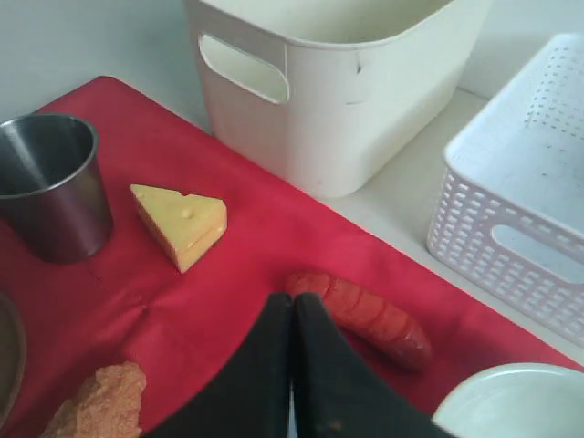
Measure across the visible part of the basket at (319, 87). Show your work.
Real span ≈ 21.8 cm
Edge pixels: (204, 98), (449, 98)
Span in pixels = 449 − 204 = 245 px
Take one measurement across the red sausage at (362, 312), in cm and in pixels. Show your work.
Real span ≈ 8.9 cm
Edge pixels: (300, 272), (430, 356)
Span in pixels = √((430 − 300)² + (356 − 272)²) = 155 px
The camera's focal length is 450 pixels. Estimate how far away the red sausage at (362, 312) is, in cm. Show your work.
Depth = focal length × real span / span in pixels = 450 × 8.9 / 155 = 25.8 cm
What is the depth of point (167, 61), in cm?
48.6
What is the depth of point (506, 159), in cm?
38.6
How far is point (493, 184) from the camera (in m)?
0.365
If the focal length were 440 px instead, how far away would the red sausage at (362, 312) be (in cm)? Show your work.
Depth = focal length × real span / span in pixels = 440 × 8.9 / 155 = 25.3 cm
